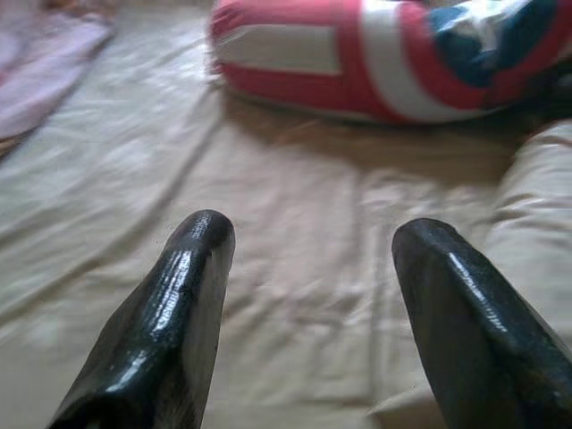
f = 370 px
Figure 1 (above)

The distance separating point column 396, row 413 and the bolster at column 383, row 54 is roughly 505 mm.
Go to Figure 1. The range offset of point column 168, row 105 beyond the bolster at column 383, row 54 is 118 mm.
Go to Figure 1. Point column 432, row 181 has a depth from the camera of 583 mm.
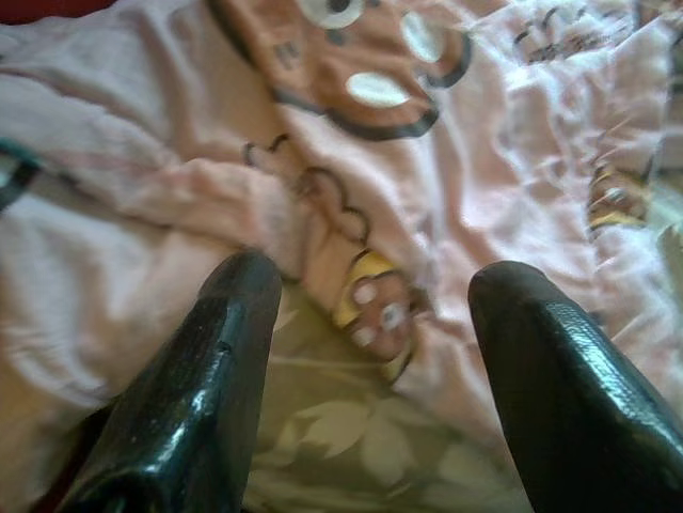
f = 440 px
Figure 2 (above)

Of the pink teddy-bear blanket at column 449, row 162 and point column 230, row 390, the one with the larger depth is the pink teddy-bear blanket at column 449, row 162.
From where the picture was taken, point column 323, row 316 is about 274 mm away.
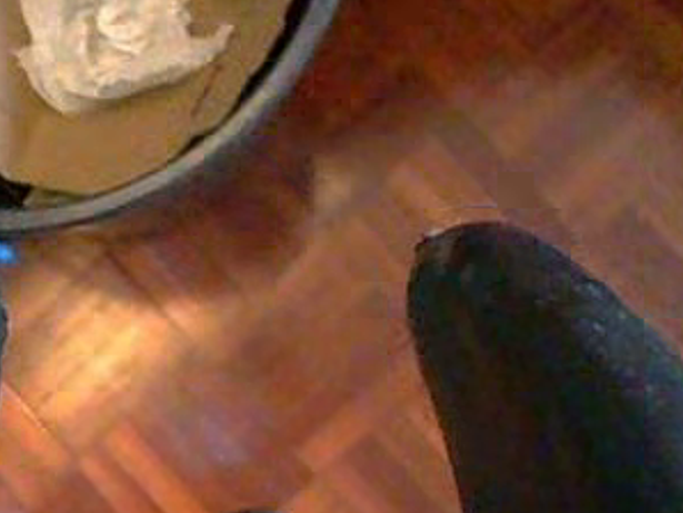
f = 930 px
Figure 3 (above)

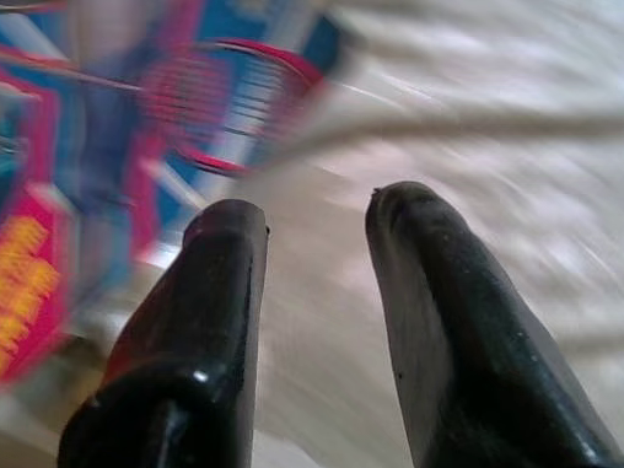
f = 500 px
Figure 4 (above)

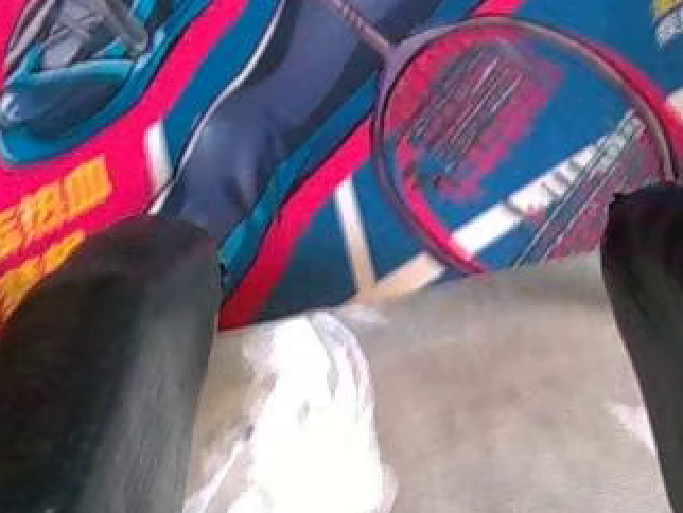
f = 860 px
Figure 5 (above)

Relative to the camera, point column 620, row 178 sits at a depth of 115 mm.
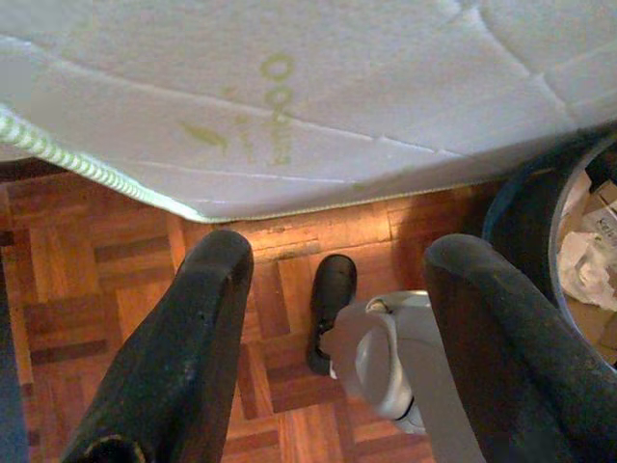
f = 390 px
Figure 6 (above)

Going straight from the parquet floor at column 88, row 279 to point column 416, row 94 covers 615 mm.
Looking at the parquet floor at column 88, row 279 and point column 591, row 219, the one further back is the parquet floor at column 88, row 279.
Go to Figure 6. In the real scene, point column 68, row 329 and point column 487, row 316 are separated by 726 mm, point to point.
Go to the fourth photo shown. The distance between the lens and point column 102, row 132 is 124 mm.
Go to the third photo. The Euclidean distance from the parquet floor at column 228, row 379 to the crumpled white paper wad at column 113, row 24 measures 260 mm.
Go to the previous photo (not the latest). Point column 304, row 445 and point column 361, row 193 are 42 mm apart.
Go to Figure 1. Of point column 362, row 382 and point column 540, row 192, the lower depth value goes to point column 362, row 382.
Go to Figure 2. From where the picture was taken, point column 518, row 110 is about 350 mm away.
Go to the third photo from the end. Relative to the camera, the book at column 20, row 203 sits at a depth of 114 mm.
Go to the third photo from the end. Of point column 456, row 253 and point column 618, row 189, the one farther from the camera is point column 618, row 189.
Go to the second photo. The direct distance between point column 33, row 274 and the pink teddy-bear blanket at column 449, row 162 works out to 263 mm.
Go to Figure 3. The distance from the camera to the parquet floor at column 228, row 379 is 649 mm.
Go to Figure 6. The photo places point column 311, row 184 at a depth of 453 mm.
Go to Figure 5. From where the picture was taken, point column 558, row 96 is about 115 mm away.
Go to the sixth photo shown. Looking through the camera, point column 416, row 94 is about 239 mm away.
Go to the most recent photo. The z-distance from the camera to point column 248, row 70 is 177 mm.
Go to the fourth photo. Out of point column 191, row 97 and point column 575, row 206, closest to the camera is point column 191, row 97.
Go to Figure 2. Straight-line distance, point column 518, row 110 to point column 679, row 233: 153 mm.
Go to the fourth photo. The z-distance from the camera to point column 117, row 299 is 125 mm.
